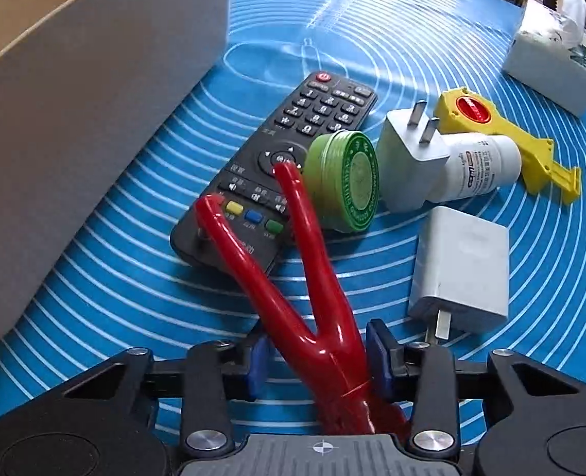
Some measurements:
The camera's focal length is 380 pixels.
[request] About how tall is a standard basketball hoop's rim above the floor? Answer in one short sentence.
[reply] A standard basketball rim is about 3.05 metres (10 feet) above the floor.
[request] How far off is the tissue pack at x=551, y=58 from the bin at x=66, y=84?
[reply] around 351 mm
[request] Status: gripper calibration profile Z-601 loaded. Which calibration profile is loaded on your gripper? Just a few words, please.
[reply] Profile Z-601.
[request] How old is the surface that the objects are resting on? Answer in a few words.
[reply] I can't tell from the photo.
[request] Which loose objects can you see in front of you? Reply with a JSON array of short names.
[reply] ["red forked object", "black remote control", "green roll", "white plug adapter", "white cylinder", "yellow object with a red oval", "pale cube with a metal prong", "brown box"]
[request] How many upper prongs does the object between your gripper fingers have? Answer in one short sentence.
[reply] It has two upper prongs.
